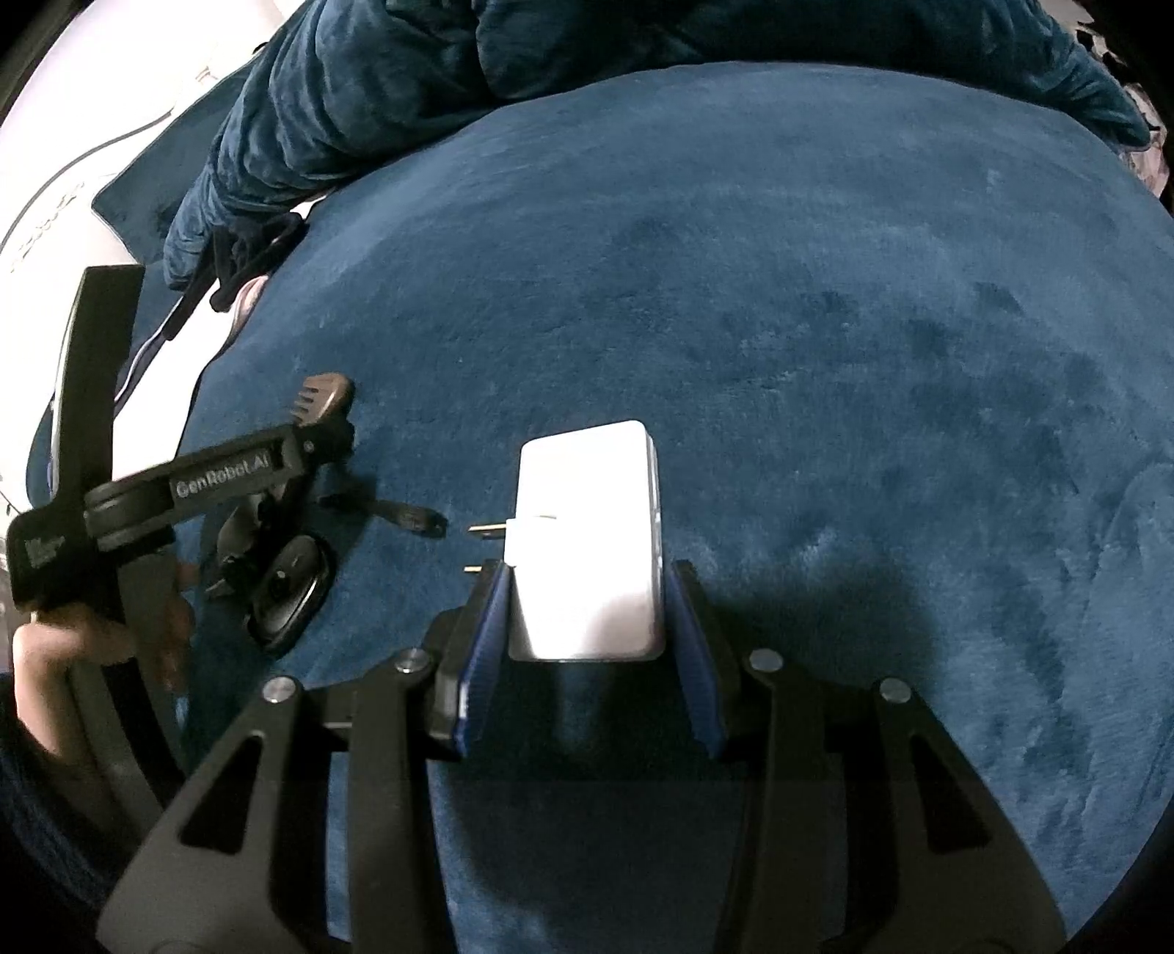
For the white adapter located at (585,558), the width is 4 cm.
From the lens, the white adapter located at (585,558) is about 11 cm away.
